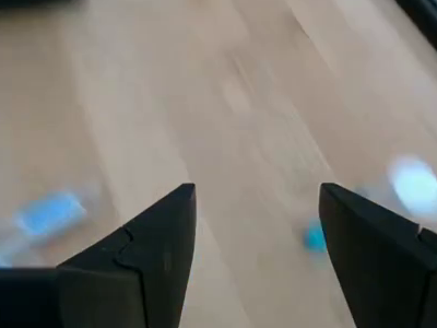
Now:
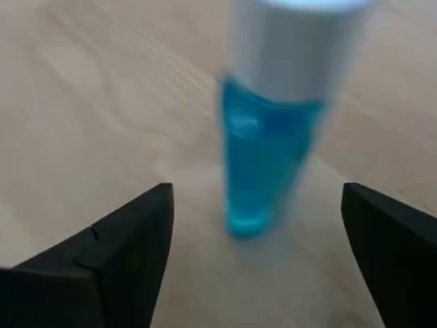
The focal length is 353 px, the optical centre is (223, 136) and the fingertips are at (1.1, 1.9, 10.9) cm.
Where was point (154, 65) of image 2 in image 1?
[288, 125]
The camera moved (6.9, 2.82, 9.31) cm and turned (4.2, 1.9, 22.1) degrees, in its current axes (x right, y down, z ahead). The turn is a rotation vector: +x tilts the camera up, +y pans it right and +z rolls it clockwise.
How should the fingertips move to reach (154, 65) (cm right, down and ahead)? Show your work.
In image 1: (288, 125)
Lens distortion: small
Corrected for the turn = (288, 125) rotated by (-4.2, -1.9, -22.1) degrees = (272, 129)
Shift in x = 272 - 154 = 118 px
Pixels from centre = 272 - 223 = 49 px
Depth = (focal length * move right - pixels from centre * move ahead) / shift = (353 * 6.9 - 49 * 9.31) / 118 = (2435.7 - 456.19) / 118 = 1979.51 / 118 = 16.8 cm
Right of the camera = (x - centre x) * depth / focal length = (154 - 223) * 16.8 / 353 = -3.3 cm
Down from the camera = (y - centre y) * depth / focal length = (65 - 136) * 16.8 / 353 = -3.4 cm
From the fingertips = (right, down, depth) - fingertips = (-3.3, -3.4, 16.8) - (1.1, 1.9, 10.9) = (-4.4, -5.3, 5.9) cm
Between the fingers? no
